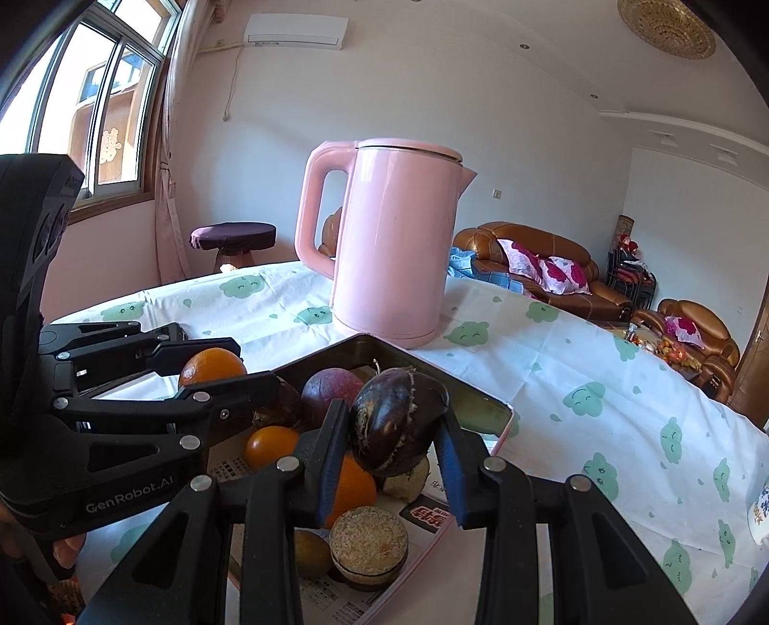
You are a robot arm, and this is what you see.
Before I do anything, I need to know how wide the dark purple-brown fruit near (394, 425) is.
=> 33 mm
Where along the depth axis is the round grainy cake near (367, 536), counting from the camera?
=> 111 mm
